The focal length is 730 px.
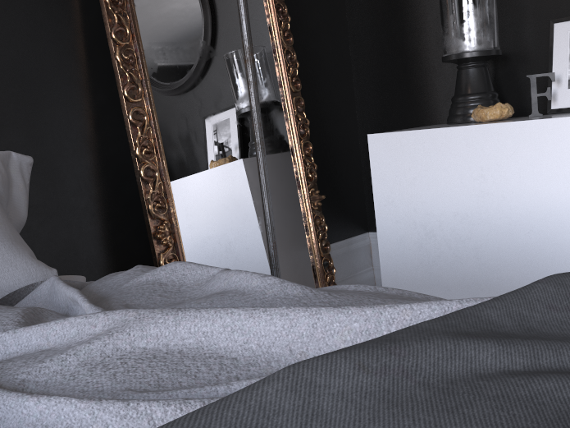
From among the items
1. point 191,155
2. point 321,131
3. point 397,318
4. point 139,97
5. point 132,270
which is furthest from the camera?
point 321,131

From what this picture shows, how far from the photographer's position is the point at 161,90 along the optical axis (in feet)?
9.36

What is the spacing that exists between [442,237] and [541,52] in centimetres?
99

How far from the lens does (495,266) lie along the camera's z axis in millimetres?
2814

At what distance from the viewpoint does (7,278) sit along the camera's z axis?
5.43 ft

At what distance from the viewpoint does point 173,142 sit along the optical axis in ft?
9.41

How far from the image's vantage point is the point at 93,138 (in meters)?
2.76

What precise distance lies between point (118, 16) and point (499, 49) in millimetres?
1612

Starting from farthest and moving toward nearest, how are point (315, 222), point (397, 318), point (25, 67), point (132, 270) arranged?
point (315, 222)
point (25, 67)
point (132, 270)
point (397, 318)

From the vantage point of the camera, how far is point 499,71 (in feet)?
11.0

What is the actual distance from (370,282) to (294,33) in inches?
54.2

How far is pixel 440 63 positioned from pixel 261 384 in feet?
10.4

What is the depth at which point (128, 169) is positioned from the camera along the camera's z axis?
9.43ft

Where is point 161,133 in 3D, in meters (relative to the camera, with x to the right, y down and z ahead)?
(-0.47, -0.31, 2.83)

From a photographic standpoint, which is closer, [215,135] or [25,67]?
[25,67]

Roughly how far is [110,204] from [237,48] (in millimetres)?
885

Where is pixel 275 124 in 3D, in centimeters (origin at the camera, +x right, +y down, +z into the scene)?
(-4, -40, 329)

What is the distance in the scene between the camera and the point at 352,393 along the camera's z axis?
63 centimetres

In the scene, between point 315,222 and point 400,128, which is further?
point 400,128

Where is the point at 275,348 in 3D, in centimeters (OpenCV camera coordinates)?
(-1, 17, 93)

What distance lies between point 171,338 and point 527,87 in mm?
2753

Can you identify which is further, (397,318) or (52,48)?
(52,48)

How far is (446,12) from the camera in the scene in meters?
3.18
